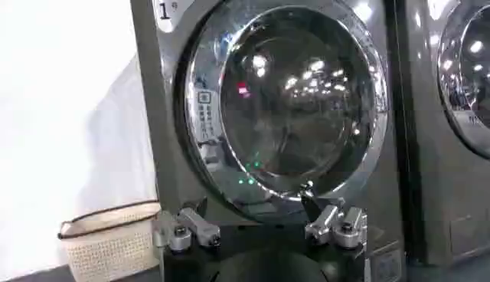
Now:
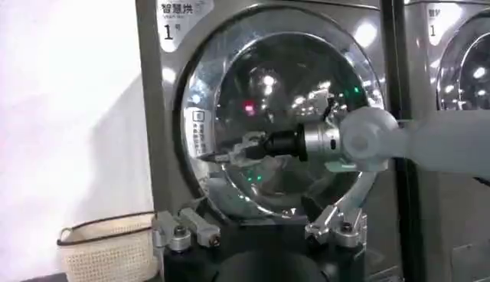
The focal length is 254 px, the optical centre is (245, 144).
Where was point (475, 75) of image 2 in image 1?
[473, 50]
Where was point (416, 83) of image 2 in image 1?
[417, 59]
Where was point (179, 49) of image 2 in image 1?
[177, 28]
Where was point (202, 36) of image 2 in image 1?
[200, 14]
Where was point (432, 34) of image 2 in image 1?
[433, 8]
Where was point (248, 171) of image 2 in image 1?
[254, 153]
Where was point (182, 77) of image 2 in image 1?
[181, 57]
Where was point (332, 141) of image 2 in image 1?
moved
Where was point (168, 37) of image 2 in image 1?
[165, 16]
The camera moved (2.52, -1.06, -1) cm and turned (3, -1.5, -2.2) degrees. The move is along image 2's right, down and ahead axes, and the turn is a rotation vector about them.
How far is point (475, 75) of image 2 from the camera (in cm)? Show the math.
Match in image 1: (473, 50)
Lens distortion: small
Corrected for the turn = (473, 50) rotated by (-3, 1.5, 2.2) degrees = (484, 72)
Parallax in x = 484 - 475 = 9 px, too small to triangulate
Depth by eye ≈ 82.0 cm
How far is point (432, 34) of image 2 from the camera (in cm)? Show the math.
Match in image 1: (433, 8)
Lens distortion: small
Corrected for the turn = (433, 8) rotated by (-3, 1.5, 2.2) degrees = (443, 29)
Parallax in x = 443 - 432 = 11 px
Pixels from centre = 443 - 245 = 198 px
Depth = (focal length * move right - pixels from centre * move ahead) / parallax = (254 * 2.52 - 198 * (-1)) / 11 = (640.08 - (-198)) / 11 = 838.08 / 11 = 76.2 cm
